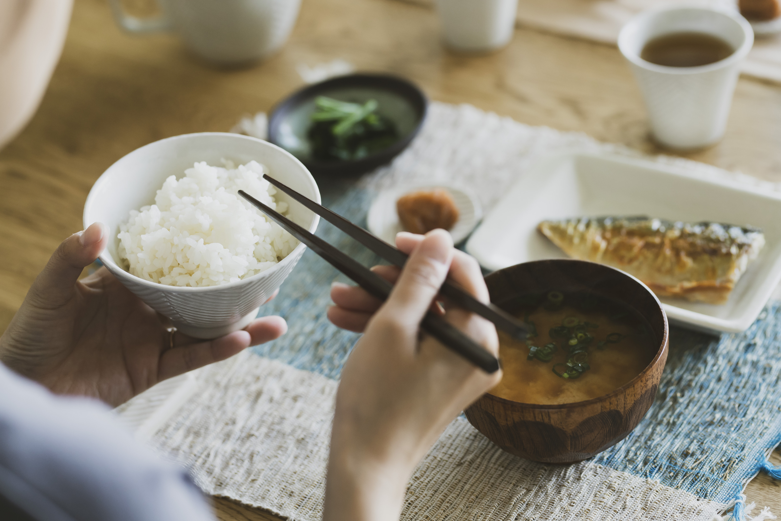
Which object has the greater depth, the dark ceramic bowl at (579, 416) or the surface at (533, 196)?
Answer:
The surface at (533, 196).
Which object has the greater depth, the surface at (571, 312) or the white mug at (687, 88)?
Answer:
The white mug at (687, 88).
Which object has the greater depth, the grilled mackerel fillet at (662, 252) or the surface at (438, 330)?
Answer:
The grilled mackerel fillet at (662, 252).
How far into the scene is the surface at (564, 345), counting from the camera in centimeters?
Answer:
About 51.6 centimetres.
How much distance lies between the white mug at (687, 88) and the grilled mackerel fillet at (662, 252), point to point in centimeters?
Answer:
Straight line: 14.4 centimetres.
